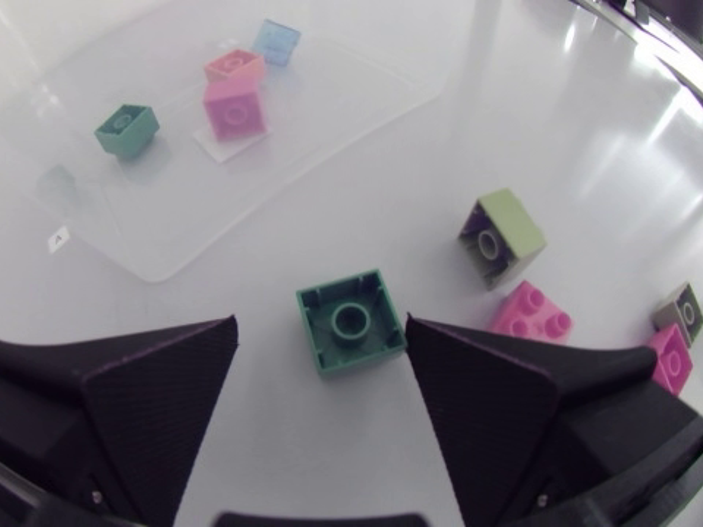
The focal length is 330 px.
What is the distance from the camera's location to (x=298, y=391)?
4.77 inches

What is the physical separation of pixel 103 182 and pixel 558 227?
0.917 ft

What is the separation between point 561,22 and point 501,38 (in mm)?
253

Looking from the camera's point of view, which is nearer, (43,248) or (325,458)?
(325,458)

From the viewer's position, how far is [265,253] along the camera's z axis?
0.485ft

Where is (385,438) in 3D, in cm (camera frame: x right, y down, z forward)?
(1.4, 6.7, 11.4)

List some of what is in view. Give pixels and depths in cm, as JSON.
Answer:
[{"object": "green duplo brick", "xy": [352, 322], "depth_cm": 12.2}]

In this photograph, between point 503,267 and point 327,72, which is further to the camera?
point 327,72

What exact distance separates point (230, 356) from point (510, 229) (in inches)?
4.44

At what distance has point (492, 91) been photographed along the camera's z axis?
0.716ft

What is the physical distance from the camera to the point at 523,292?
12.2 cm

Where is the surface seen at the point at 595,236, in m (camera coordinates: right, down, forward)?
(0.147, -0.013, 0.160)

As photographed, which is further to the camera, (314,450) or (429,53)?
(429,53)

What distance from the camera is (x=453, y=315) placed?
138mm

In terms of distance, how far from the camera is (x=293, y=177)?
0.168 m

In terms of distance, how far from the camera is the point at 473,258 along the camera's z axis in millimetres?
149

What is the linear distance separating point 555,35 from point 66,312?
58.3cm

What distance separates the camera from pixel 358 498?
0.103 metres
